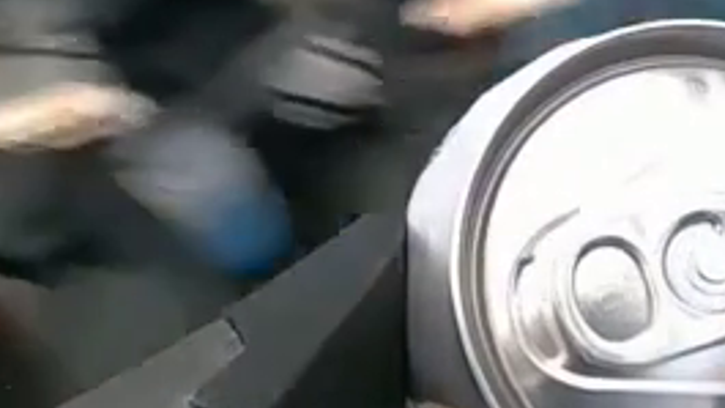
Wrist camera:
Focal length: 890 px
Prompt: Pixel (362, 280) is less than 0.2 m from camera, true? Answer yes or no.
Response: yes

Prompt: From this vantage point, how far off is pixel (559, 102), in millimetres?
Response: around 97 mm

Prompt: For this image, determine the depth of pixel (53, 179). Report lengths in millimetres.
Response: around 315 mm

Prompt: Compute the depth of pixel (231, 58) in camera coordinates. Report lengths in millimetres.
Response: around 306 mm

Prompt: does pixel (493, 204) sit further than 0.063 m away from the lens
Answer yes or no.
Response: yes

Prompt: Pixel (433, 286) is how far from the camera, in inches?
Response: around 3.7 in

